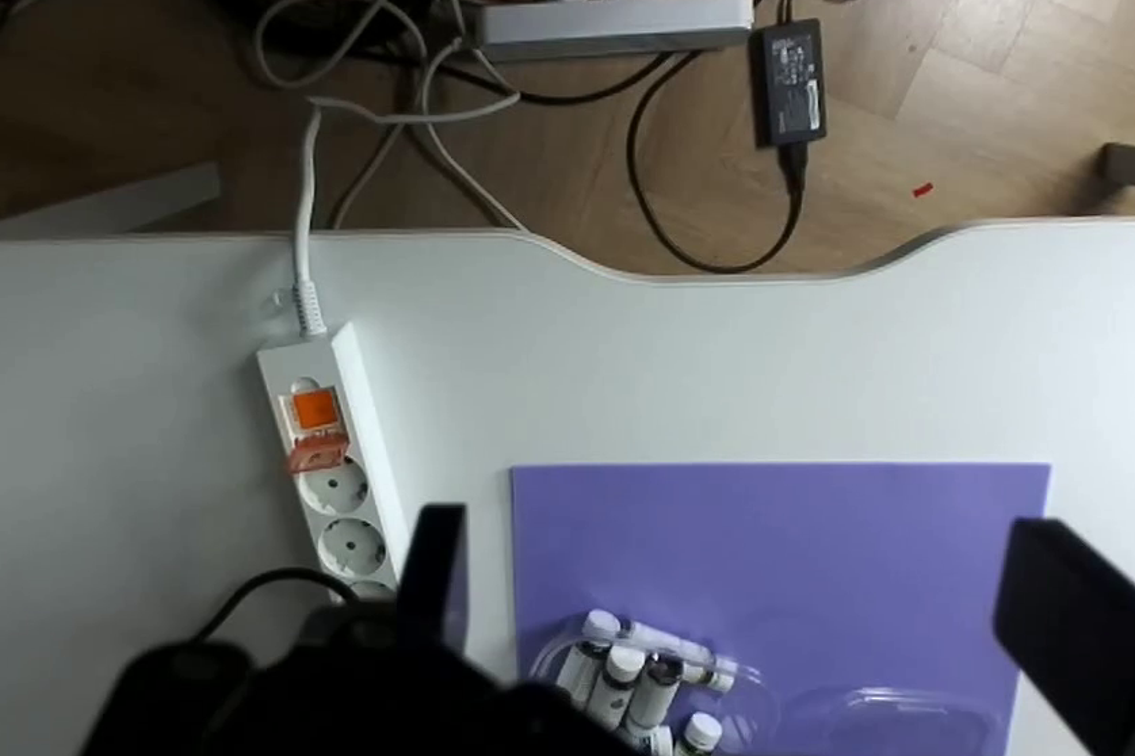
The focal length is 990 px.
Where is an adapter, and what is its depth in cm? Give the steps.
Position in the image: (786, 45)
Edge pixels: (785, 24), (792, 143)
Span in the image = √((792 − 785)² + (143 − 24)²) = 119 px
Physical span ≈ 13.2 cm
Depth = focal length × physical span / span in the image = 990 × 13.2 / 119 = 109.8 cm
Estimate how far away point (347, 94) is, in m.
1.27
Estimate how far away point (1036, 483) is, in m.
0.60
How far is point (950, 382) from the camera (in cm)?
58.0
